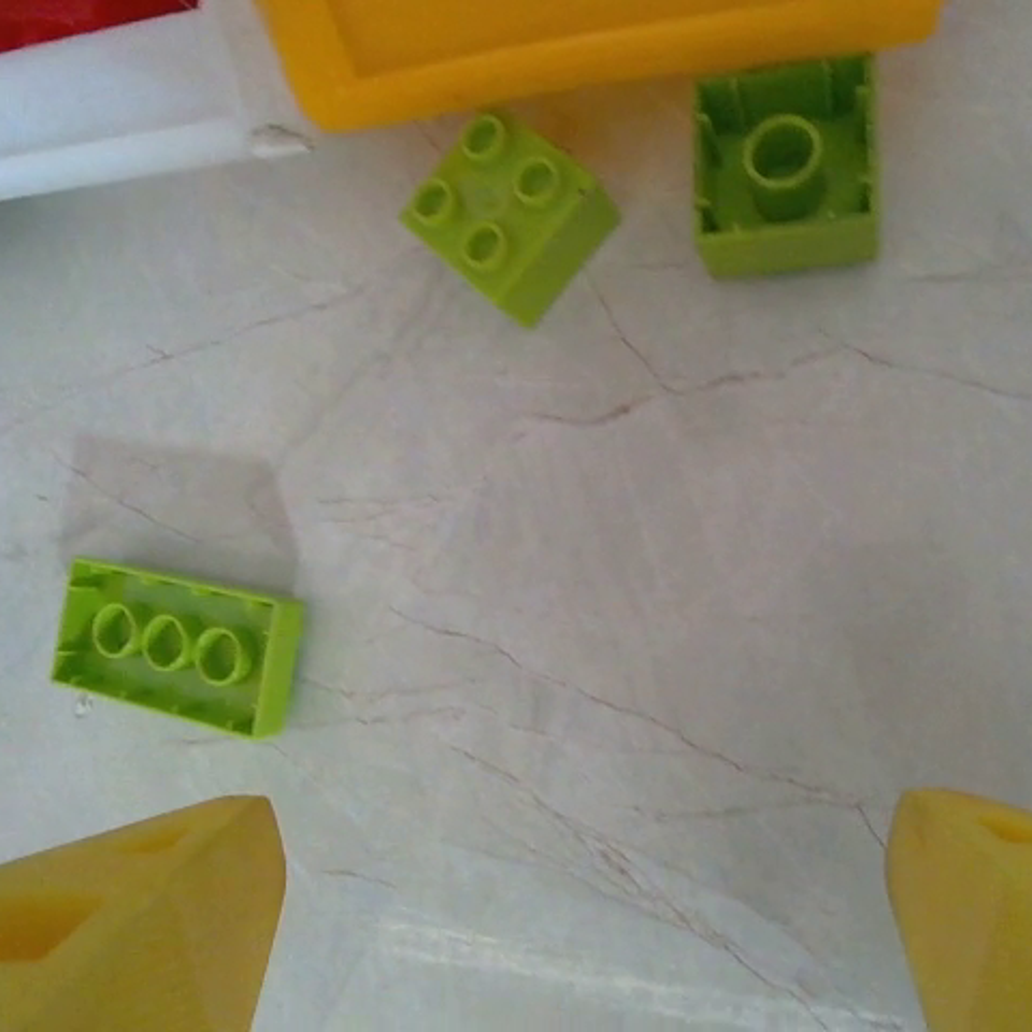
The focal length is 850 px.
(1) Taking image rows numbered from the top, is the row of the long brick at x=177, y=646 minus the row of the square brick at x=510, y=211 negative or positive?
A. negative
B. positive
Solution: B
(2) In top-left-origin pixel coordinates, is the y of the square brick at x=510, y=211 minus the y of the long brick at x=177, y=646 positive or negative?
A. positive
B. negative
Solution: B
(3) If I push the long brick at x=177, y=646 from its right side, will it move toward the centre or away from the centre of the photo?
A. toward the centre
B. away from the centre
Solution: B
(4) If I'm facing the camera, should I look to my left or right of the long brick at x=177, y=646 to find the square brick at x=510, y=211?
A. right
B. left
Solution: B
